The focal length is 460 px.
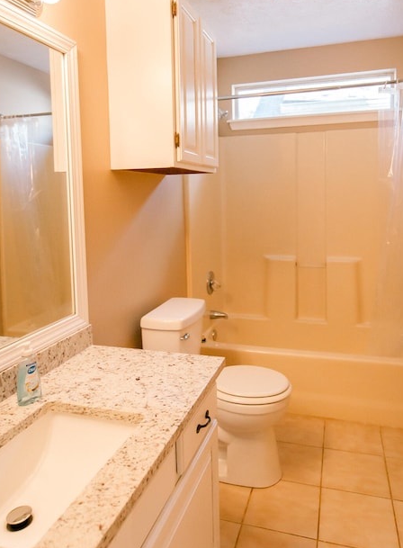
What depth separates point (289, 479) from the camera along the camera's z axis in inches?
84.3

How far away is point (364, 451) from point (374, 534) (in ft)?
2.01

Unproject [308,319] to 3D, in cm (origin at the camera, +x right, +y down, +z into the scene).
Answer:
(79, 34, 336)

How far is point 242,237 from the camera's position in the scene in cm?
349

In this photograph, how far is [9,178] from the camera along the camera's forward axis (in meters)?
1.31

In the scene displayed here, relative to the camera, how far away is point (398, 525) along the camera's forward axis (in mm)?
1812

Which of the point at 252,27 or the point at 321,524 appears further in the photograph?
the point at 252,27

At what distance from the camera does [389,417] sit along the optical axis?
2575 millimetres

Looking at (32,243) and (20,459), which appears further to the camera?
(32,243)

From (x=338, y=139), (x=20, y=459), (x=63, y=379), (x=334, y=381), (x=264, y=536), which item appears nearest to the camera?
(x=20, y=459)

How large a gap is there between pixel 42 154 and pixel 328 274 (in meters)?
2.34

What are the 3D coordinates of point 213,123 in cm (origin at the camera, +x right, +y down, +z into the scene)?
(6, -75, 230)

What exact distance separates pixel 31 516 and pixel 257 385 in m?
1.31

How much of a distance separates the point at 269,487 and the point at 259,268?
173cm

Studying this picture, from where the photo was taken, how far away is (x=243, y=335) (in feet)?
11.4

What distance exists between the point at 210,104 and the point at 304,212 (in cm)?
135

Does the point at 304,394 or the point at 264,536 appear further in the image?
the point at 304,394

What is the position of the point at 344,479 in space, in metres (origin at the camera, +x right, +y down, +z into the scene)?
(0.68, 0.98, 2.12)

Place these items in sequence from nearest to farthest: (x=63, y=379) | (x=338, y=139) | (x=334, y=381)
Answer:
(x=63, y=379) → (x=334, y=381) → (x=338, y=139)

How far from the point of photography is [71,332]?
158 cm

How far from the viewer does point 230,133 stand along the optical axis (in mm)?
3478

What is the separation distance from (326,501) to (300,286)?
169cm

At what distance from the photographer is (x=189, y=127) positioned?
6.36 ft
